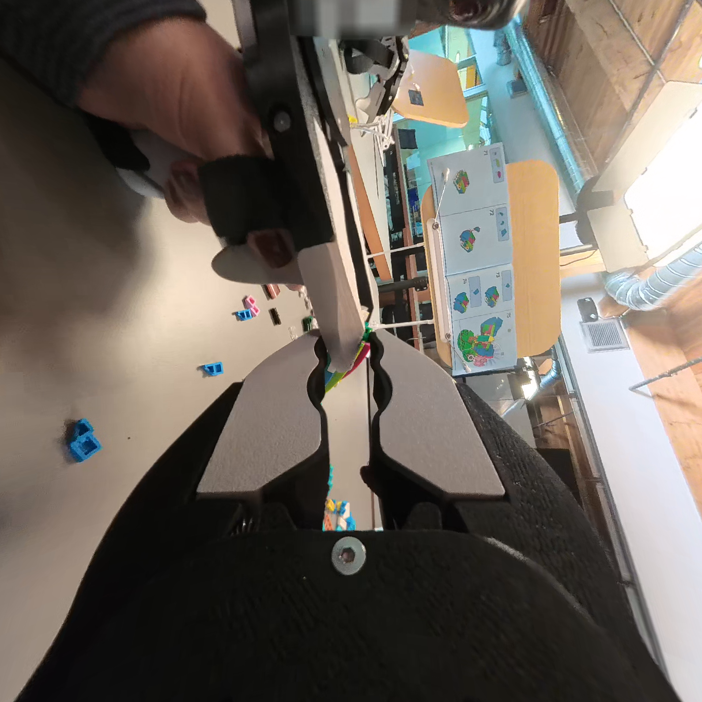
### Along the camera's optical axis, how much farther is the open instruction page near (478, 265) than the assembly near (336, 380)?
About 381 mm further away.

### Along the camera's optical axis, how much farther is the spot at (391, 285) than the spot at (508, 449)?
About 802 mm further away.

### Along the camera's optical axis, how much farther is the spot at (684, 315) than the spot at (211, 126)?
About 3047 mm further away.

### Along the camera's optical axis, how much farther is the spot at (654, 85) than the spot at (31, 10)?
About 2939 mm further away.

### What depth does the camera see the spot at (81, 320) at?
124 mm from the camera.

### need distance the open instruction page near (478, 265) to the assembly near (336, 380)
Somewhere around 476 mm.

